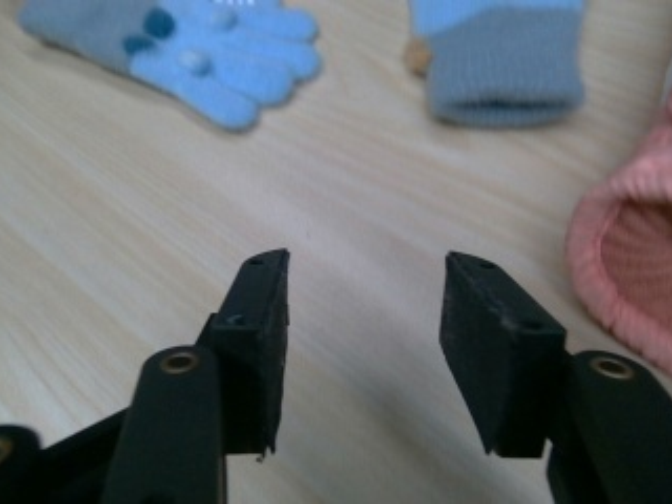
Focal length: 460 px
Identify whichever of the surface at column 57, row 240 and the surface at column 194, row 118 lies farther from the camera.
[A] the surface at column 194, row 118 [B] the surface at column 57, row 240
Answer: [A] the surface at column 194, row 118
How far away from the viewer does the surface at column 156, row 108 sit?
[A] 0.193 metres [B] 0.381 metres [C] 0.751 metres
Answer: [A] 0.193 metres
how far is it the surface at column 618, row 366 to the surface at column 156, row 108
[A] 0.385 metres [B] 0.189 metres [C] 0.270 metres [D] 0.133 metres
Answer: [B] 0.189 metres
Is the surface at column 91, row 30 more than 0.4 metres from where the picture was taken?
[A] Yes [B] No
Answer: [B] No
